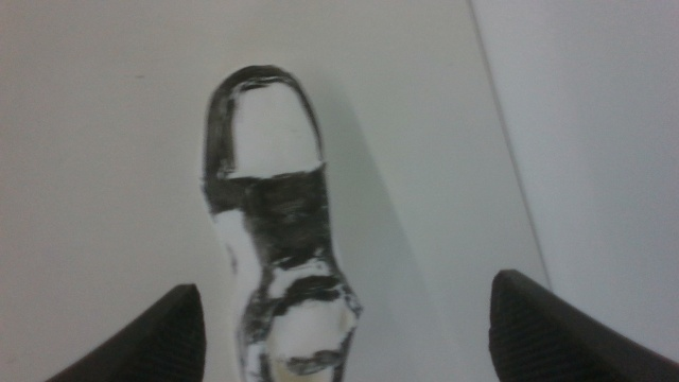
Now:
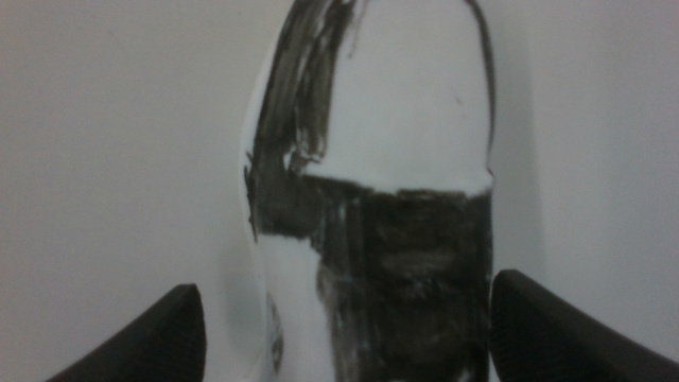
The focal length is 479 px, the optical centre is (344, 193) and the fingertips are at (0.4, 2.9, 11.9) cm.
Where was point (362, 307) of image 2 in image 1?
[265, 230]
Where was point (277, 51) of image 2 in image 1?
[206, 125]
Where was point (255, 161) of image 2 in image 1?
[206, 179]
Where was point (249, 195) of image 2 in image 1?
[207, 198]
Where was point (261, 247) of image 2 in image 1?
[218, 220]
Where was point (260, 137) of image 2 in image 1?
[205, 167]
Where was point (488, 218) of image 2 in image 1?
[321, 181]
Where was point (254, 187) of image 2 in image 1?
[208, 192]
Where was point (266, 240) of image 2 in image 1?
[218, 215]
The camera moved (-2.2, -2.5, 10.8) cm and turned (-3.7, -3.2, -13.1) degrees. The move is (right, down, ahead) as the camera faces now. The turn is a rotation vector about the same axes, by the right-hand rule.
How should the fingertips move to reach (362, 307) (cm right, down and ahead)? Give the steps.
Same point in image 1: (265, 230)
Lens distortion: small
With the camera's turn undone = (265, 230) rotated by (3.7, 3.2, 13.1) degrees = (289, 183)
Shift in y = 183 − 307 = -124 px
Pixels from centre = 183 − 193 = -10 px
Depth = (focal length × move down − pixels from centre × move ahead) ÷ shift = (479 × (-2.5) − (-10) × 10.8) ÷ (-124) = (-1197.5 − (-108)) ÷ (-124) = -1089.5 ÷ (-124) = 8.8 cm
Right of the camera = (x − centre x) × depth ÷ focal length = (362 − 344) × 8.8 ÷ 479 = 0.3 cm
Down from the camera = (y − centre y) × depth ÷ focal length = (307 − 193) × 8.8 ÷ 479 = 2.1 cm
From the fingertips = (right, down, depth) − fingertips = (0.3, 2.1, 8.8) − (0.4, 2.9, 11.9) = (-0.1, -0.8, -3.1) cm
Is that point where the fingertips would close? no
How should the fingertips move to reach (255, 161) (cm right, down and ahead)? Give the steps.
Same point in image 1: (206, 179)
Lens distortion: small
With the camera's turn undone = (206, 179) rotated by (3.7, 3.2, 13.1) degrees = (244, 121)
Shift in y = 121 − 161 = -40 px
Pixels from centre = 121 − 193 = -72 px
Depth = (focal length × move down − pixels from centre × move ahead) ÷ shift = (479 × (-2.5) − (-72) × 10.8) ÷ (-40) = (-1197.5 − (-777.6)) ÷ (-40) = -419.9 ÷ (-40) = 10.5 cm
Right of the camera = (x − centre x) × depth ÷ focal length = (255 − 344) × 10.5 ÷ 479 = -2.0 cm
Down from the camera = (y − centre y) × depth ÷ focal length = (161 − 193) × 10.5 ÷ 479 = -0.7 cm
From the fingertips = (right, down, depth) − fingertips = (-2.0, -0.7, 10.5) − (0.4, 2.9, 11.9) = (-2.4, -3.6, -1.4) cm
Is that point where the fingertips would close? no
